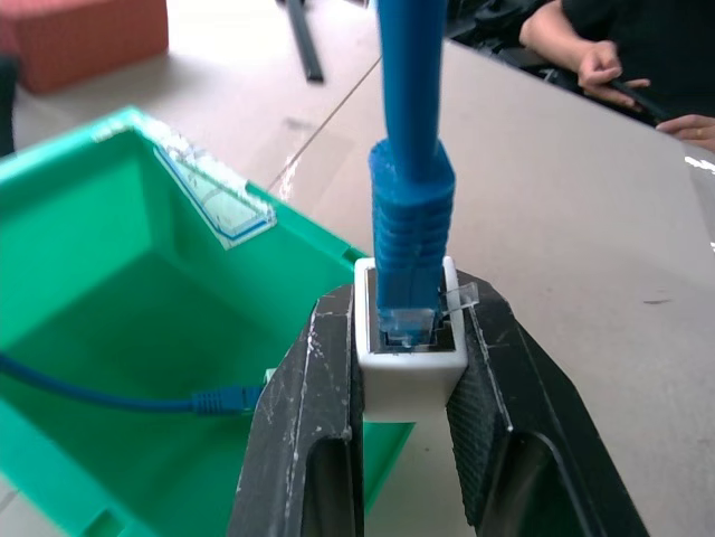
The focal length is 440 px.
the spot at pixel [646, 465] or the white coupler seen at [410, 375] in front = white coupler seen at [410, 375]
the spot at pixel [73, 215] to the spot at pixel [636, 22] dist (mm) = 998
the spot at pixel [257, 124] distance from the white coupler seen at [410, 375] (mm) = 312
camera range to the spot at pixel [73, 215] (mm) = 191
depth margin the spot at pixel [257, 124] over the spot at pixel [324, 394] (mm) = 281
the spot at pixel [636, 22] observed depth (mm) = 814
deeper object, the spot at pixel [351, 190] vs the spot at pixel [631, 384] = spot at pixel [351, 190]
